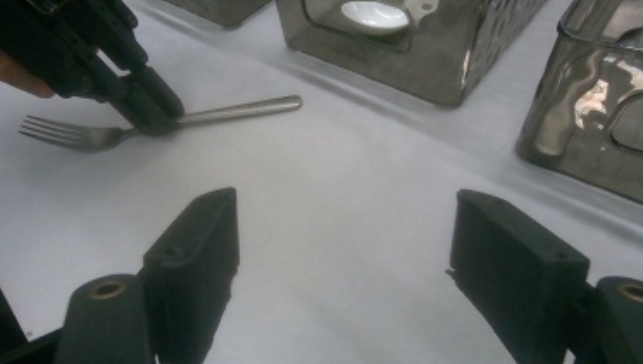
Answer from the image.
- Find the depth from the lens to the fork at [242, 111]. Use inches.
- ~10.4 inches
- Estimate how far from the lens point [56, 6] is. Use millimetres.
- ~198 millimetres
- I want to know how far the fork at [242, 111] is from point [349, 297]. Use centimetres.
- ~15.2 centimetres
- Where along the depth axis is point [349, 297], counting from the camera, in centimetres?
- ~17.8 centimetres
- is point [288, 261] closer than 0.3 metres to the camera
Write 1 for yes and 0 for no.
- 1
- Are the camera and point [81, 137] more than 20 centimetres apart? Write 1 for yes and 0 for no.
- 1
